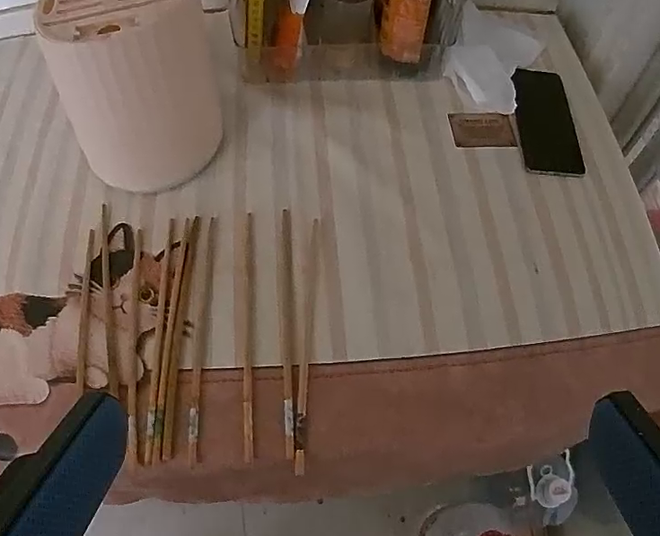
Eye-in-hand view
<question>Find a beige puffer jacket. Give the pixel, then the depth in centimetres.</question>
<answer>This photo doesn't show any beige puffer jacket.</answer>
<question>Estimate how far from the lens the surface at [131, 195] is. Tell me briefly.</question>
<answer>Maybe 56.0 centimeters.</answer>
<question>Find the small card. Give the pixel, then the depth in centimetres.</question>
<answer>[484, 130], 61.3 centimeters</answer>
